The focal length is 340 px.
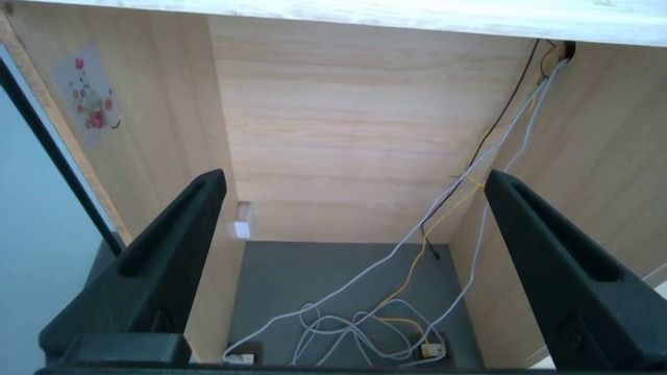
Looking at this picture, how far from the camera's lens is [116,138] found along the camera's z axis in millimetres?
384

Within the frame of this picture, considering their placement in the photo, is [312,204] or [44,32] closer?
[44,32]

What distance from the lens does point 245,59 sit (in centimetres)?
74.1

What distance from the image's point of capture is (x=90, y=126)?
13.38 inches

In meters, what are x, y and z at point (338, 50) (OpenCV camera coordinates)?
(0.005, -0.312, 0.738)

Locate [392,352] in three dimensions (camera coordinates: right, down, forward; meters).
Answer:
(0.159, 0.433, 1.009)

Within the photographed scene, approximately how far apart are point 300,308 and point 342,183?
392 mm

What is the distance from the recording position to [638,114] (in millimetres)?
590

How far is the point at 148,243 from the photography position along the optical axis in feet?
0.30

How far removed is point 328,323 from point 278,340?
149 millimetres

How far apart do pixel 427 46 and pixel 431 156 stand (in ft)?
1.01

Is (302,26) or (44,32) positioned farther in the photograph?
(302,26)

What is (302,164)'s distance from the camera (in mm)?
952

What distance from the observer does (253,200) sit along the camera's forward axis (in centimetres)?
104.6

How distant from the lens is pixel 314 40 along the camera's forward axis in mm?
719

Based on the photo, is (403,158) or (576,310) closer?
(576,310)

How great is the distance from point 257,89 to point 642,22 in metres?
0.68

